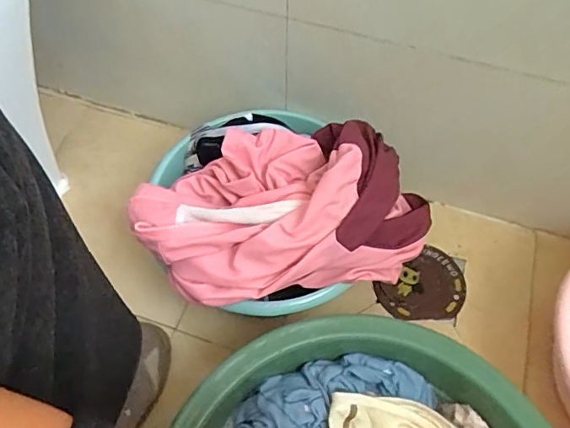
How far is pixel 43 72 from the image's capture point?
81.4cm

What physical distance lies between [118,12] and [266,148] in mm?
323

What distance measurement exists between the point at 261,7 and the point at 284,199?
32.3 cm

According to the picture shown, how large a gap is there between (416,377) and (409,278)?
189mm

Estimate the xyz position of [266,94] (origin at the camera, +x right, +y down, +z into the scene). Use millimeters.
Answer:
(-31, -202, 851)

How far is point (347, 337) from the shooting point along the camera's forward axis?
50.1 cm

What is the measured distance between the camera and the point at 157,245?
1.650 ft

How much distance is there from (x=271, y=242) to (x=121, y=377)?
7.42 inches

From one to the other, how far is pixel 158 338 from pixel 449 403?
0.335 m

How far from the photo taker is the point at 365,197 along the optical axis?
0.502 metres

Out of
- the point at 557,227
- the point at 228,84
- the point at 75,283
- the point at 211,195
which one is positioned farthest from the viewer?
the point at 228,84

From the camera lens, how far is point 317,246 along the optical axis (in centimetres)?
49.0

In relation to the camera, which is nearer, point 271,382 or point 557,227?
point 271,382

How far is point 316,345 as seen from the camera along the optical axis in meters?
0.503

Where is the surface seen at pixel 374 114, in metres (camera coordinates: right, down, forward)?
(0.116, -0.129, 0.647)

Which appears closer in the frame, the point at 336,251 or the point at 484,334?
the point at 336,251

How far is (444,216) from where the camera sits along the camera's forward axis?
2.441 ft

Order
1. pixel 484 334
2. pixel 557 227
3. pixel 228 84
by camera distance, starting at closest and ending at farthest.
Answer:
pixel 484 334 < pixel 557 227 < pixel 228 84

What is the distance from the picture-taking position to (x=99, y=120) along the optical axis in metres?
0.820

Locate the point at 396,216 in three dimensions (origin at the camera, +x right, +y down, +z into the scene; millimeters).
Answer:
(121, 2, 543)

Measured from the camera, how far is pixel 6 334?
0.284m

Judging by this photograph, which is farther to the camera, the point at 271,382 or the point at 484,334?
the point at 484,334
